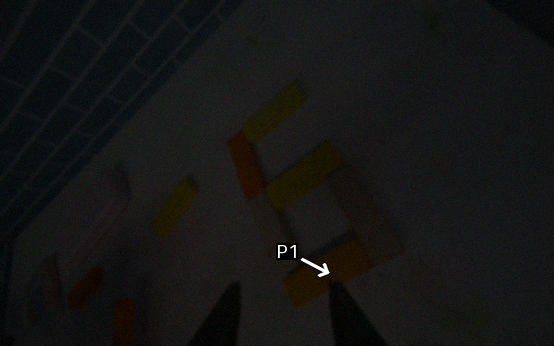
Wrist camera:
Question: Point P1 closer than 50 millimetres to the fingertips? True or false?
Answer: False.

